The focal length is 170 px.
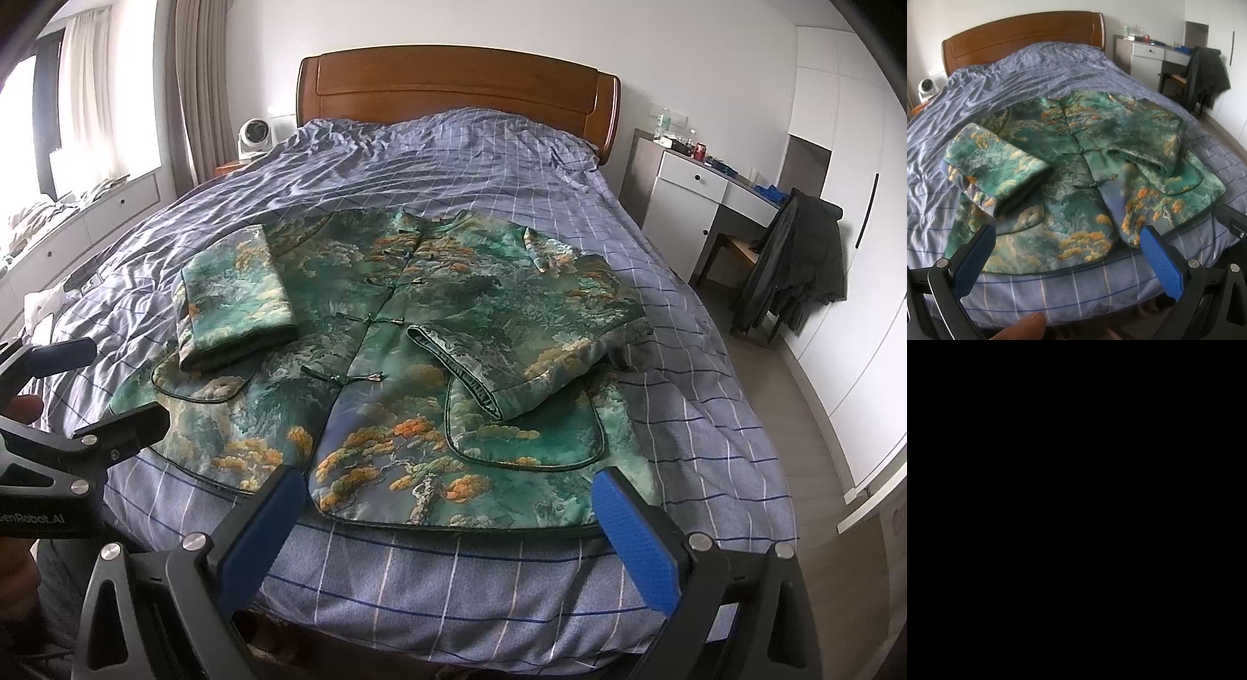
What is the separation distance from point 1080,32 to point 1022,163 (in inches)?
73.79

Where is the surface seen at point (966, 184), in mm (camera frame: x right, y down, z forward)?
(-211, 26, 283)

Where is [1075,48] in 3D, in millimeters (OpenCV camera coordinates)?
(3, -1144, 1332)

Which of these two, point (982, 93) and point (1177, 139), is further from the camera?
point (982, 93)

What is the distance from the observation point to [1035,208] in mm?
271

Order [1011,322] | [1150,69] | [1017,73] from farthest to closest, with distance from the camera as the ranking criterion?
[1150,69], [1017,73], [1011,322]

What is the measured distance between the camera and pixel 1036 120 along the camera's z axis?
510 millimetres

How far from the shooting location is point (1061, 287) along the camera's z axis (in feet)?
0.708

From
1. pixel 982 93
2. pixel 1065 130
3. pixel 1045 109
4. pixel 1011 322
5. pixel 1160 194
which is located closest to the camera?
pixel 1011 322

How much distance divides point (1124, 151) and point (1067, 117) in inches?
10.03

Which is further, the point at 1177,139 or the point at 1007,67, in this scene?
the point at 1007,67

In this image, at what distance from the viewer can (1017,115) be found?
0.520 meters

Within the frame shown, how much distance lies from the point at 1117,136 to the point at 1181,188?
19.7cm

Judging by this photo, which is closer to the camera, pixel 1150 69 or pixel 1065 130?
pixel 1065 130

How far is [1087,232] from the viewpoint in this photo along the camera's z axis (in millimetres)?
242

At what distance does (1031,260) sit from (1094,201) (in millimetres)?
133

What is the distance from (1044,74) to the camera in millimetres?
1040

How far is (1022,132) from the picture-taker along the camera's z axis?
1.498ft

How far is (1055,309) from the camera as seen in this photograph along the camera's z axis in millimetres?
196

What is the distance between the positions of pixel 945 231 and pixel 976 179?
5.00 inches

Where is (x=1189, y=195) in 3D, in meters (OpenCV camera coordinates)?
(0.212, 0.045, 0.273)

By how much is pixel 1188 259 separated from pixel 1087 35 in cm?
206.3

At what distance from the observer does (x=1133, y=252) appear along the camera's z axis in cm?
24.8
